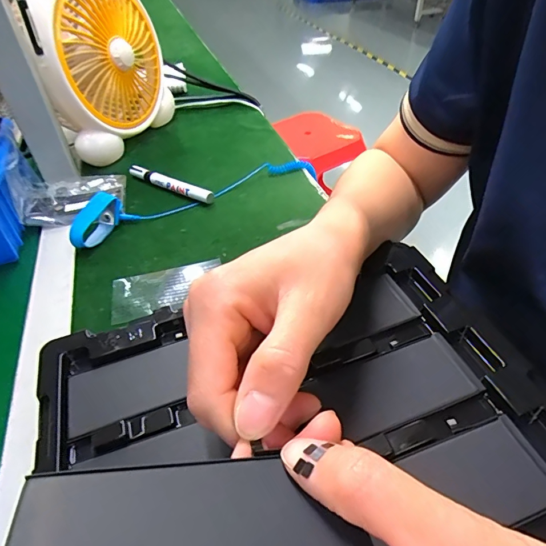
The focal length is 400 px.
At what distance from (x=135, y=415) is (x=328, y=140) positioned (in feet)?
3.842

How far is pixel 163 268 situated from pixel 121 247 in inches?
2.43

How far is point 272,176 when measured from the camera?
0.537 meters

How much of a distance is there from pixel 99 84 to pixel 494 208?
51.3 centimetres

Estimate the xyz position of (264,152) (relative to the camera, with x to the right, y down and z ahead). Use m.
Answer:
(-0.012, -0.177, 0.590)

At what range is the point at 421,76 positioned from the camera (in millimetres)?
309

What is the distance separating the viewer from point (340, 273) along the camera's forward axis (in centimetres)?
18.5

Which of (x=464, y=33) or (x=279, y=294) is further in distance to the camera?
(x=464, y=33)

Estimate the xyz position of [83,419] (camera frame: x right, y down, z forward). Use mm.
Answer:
(-110, 85, 233)

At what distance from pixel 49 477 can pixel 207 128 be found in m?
0.611

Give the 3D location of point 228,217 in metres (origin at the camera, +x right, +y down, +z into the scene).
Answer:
(-0.052, -0.065, 0.469)

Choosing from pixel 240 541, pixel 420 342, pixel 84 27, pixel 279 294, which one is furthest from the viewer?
pixel 84 27

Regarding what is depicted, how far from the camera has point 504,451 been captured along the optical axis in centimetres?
21.2

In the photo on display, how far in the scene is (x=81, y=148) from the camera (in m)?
0.549

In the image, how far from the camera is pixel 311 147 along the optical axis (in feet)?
4.097

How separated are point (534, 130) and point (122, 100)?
572 mm

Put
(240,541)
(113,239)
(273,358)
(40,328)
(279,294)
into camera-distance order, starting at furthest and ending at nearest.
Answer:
(113,239)
(40,328)
(279,294)
(273,358)
(240,541)

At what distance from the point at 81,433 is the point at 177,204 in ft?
1.047

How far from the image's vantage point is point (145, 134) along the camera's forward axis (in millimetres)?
627

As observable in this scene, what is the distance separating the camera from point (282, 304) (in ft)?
0.545

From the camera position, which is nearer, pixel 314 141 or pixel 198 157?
pixel 198 157

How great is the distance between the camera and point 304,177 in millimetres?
524

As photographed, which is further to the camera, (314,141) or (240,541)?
(314,141)
